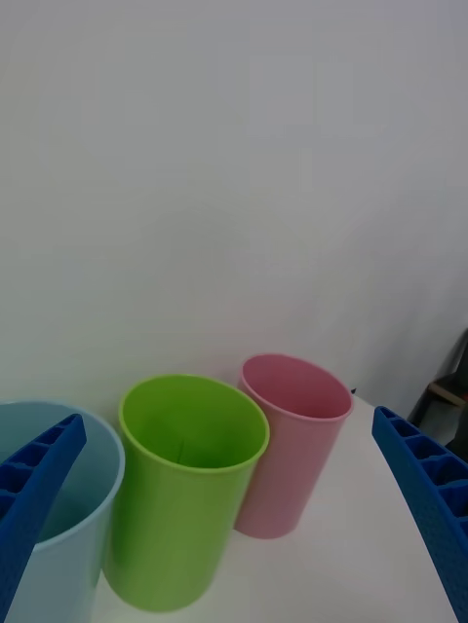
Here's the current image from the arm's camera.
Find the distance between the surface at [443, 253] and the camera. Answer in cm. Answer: 103.9 centimetres, roughly.
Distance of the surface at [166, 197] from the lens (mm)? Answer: Approximately 459 millimetres.
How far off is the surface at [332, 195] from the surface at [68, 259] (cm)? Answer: Looks like 44.1 centimetres.
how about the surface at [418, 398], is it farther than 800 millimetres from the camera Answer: yep
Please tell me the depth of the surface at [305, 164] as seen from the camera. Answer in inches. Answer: Depth: 22.8 inches.
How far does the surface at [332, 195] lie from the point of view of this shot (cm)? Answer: Somewhere near 64.6 centimetres.
